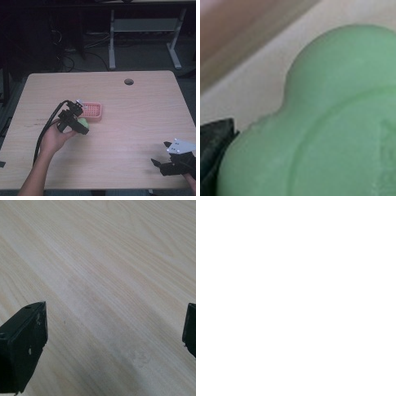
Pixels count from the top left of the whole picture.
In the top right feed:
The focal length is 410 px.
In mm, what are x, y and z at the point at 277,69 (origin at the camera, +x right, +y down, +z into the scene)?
(-8, -11, 166)

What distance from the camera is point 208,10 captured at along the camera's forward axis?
13.8 cm

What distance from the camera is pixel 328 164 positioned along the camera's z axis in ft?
0.228

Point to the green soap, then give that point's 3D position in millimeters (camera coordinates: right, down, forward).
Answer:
[383, 195], at (15, 16, 68)

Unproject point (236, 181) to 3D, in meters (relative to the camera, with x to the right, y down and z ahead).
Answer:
(-0.011, 0.015, 0.073)

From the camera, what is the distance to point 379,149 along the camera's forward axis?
0.068 metres

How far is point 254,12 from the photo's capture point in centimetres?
16.2

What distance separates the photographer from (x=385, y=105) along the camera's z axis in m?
0.068

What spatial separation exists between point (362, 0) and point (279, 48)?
3.9 cm

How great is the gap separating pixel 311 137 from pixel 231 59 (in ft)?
0.339

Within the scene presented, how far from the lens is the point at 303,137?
0.231 feet

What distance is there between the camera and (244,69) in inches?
6.54

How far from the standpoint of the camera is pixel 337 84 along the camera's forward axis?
0.230 feet

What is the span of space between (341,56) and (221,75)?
0.333 feet

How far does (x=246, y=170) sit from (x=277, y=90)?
93 millimetres
